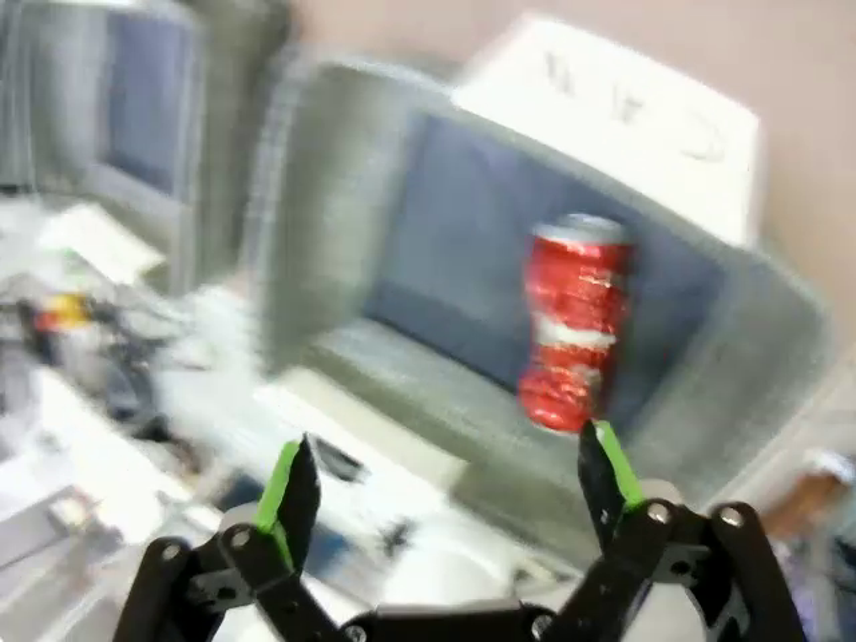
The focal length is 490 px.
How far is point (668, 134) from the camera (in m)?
0.18
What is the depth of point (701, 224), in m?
0.17
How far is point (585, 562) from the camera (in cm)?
28.4
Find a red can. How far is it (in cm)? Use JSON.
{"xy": [581, 253], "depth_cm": 25.2}
